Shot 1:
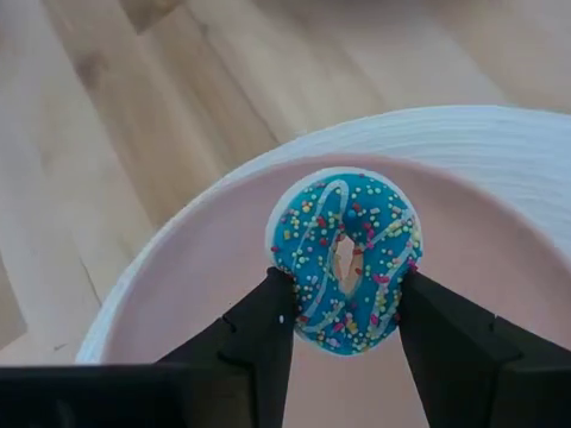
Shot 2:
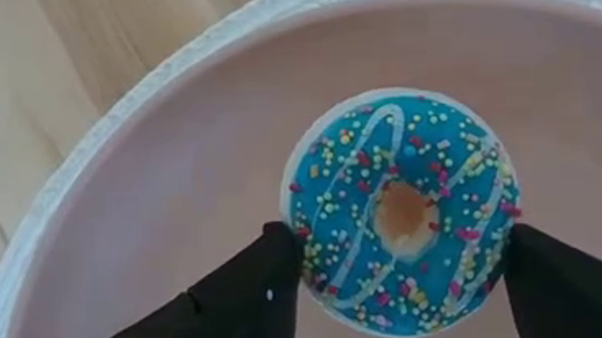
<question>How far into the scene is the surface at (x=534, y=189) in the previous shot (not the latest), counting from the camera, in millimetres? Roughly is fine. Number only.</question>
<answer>157</answer>
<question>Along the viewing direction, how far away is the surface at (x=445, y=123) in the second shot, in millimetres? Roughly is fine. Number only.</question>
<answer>98</answer>
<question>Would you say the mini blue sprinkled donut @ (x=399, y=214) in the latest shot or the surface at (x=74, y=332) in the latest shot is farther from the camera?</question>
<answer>surface at (x=74, y=332) in the latest shot</answer>
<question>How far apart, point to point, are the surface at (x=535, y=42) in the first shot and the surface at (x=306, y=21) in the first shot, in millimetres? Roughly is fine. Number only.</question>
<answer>111</answer>
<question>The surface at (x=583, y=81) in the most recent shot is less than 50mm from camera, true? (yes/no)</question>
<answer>no</answer>
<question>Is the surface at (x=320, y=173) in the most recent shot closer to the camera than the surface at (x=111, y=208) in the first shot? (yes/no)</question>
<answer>yes</answer>
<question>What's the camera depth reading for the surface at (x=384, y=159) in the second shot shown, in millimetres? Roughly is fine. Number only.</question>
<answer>99</answer>
